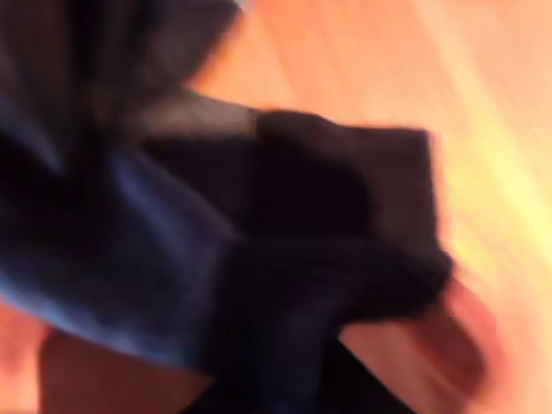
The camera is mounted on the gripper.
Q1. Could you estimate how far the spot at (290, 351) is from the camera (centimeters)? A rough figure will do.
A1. Roughly 10 cm from the viewpoint.

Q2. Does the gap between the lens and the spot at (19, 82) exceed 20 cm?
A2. nope

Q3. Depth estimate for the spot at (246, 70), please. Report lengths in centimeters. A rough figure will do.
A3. About 15 cm.

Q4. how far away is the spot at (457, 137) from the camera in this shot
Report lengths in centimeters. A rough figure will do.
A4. I'd say 15 cm.

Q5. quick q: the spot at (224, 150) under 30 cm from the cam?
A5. yep

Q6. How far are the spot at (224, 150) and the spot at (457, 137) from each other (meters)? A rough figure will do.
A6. It's about 0.06 m.

